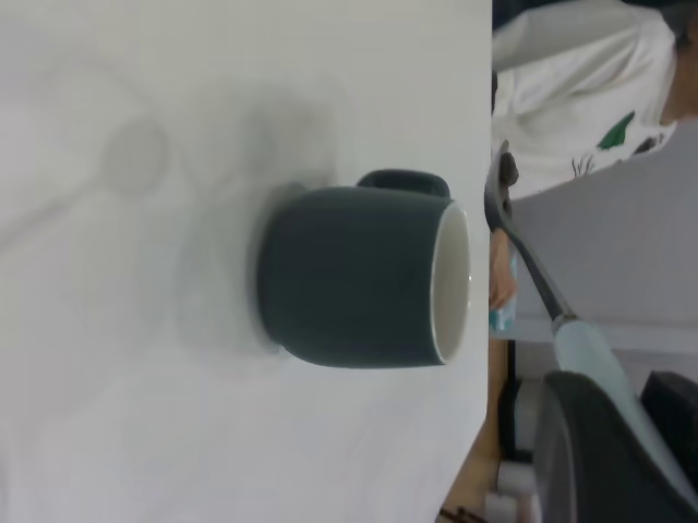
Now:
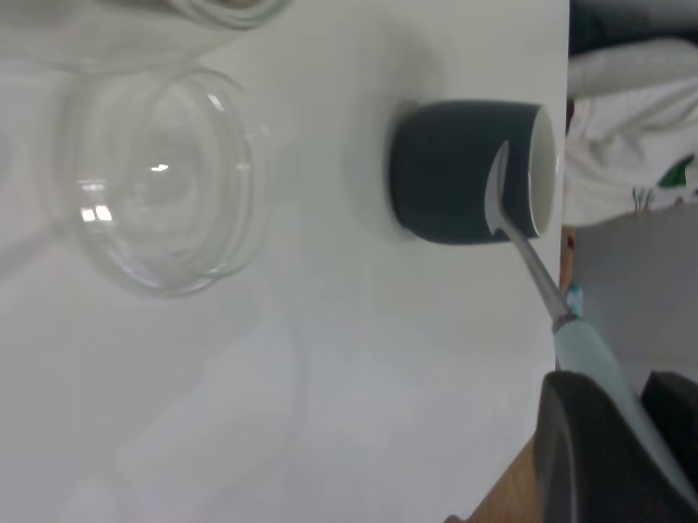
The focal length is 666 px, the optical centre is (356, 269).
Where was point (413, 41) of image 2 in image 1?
[285, 108]
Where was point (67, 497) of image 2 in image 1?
out of view
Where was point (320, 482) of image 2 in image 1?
out of view
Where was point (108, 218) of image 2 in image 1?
out of view
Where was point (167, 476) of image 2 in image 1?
out of view
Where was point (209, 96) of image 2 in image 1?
out of view
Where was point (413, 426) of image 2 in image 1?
out of view
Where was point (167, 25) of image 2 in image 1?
out of view
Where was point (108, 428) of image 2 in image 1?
out of view
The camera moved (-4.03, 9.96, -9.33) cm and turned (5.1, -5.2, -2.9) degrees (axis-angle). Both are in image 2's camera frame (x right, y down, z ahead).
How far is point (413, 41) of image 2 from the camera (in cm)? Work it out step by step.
Match in image 1: (285, 108)
Lens distortion: small
Corrected for the turn = (285, 108) rotated by (-5.1, 5.2, 2.9) degrees = (353, 168)
Disparity in y = 168 - 41 = 127 px
Pixels from centre = 168 - 269 = -101 px
Depth = (focal length × move down - pixels from centre × move ahead) / disparity = (666 × 9.96 - (-101) × (-9.33)) / 127 = (6633.36 - 942.33) / 127 = 5691.03 / 127 = 44.8 cm
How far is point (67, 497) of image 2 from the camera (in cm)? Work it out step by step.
Match in image 1: out of view, so can't triangulate
Depth by eye ≈ 22.7 cm
